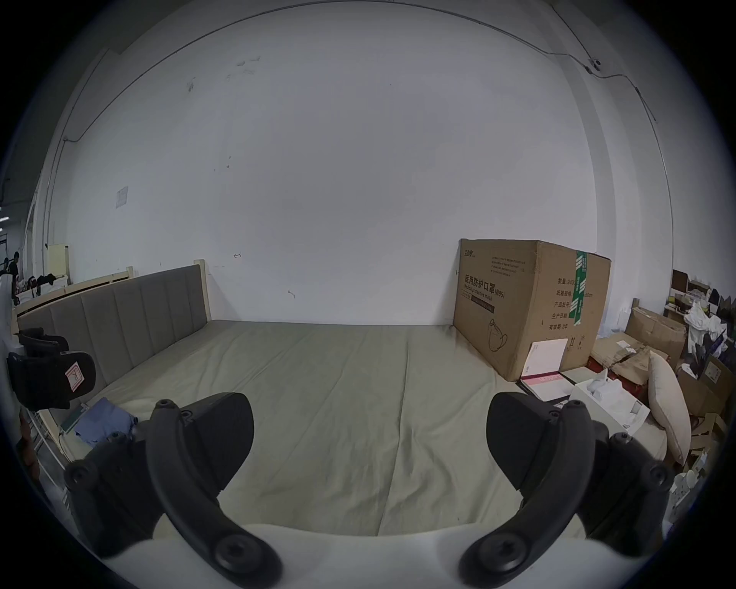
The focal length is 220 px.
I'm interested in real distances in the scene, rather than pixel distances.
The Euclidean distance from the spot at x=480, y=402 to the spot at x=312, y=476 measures 493 mm.
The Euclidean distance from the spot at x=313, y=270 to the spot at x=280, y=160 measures 643 mm.
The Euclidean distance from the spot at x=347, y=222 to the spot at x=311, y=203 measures 216 mm.
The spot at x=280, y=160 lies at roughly 974 mm from the camera.
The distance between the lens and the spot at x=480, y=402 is 538 mm.
